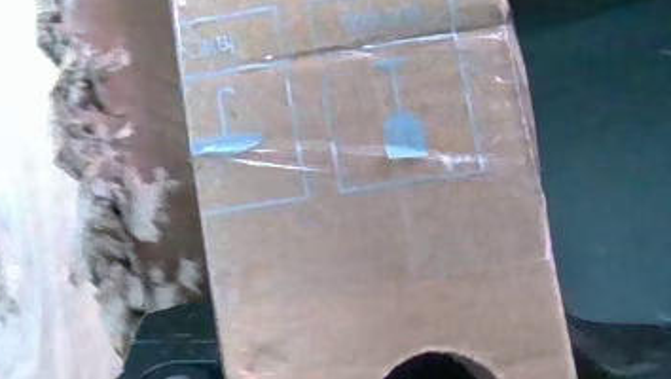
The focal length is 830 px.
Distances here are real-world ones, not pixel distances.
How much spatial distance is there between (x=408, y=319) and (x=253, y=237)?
0.027m

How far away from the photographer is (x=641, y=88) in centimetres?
39.2

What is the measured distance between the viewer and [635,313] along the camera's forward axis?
0.384 meters

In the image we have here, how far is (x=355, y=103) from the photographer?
130 millimetres

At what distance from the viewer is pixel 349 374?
12.4cm

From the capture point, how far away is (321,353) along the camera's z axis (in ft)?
0.406

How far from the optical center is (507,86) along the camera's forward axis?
13.0cm

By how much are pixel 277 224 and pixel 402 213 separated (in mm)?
19

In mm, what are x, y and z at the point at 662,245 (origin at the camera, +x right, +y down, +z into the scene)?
(151, 27, 385)

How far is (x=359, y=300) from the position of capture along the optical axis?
125 mm

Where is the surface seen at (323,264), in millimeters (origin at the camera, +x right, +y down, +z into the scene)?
(-2, 12, 126)

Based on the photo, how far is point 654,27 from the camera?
0.396m

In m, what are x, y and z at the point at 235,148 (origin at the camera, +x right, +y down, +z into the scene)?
(-0.016, -0.006, 0.129)

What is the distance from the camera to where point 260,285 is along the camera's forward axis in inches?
4.93
